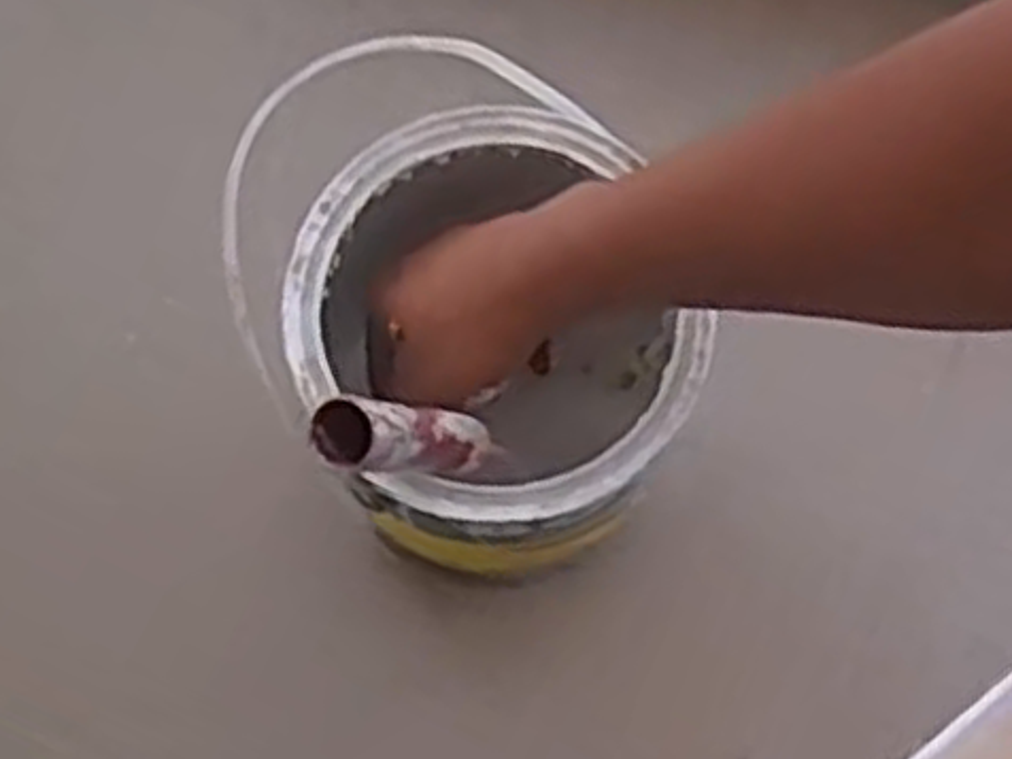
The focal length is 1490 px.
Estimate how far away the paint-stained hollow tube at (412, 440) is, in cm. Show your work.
Endpoints: (308, 425), (491, 454)
Real size ≈ 6.7 cm
Size in pixels = √((491 − 308)² + (454 − 425)²) = 185 px
Depth = focal length × real size ÷ size in pixels = 1490 × 6.7 ÷ 185 = 54.0 cm
